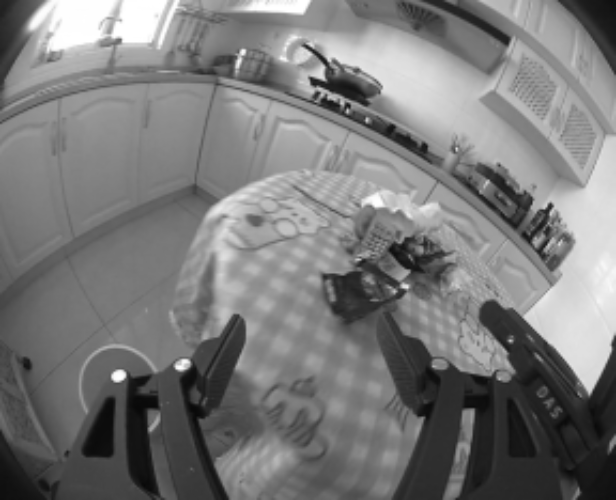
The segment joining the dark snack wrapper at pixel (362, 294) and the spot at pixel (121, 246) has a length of 120.8 cm.
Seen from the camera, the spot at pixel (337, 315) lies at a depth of 16.8 cm.
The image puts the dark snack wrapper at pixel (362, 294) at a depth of 19.2 cm.
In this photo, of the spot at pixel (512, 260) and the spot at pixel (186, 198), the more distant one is the spot at pixel (186, 198).
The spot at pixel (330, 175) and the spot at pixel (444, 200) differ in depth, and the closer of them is the spot at pixel (330, 175).
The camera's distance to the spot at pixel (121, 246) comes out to 90.0 cm.
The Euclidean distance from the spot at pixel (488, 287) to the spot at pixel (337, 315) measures 37.2 cm.
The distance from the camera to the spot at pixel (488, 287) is 35.5 cm.
